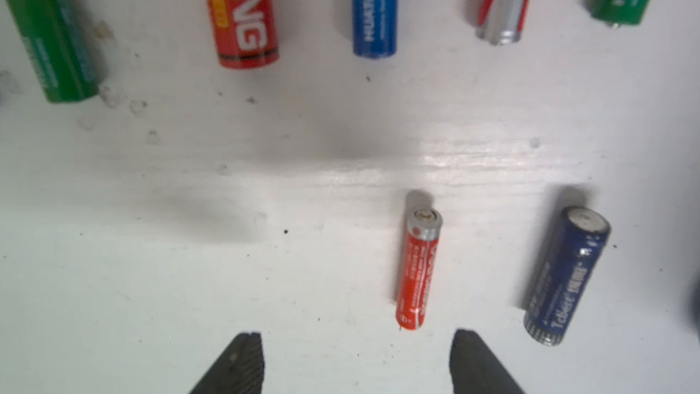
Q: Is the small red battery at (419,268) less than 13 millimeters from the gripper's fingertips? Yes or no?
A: No.
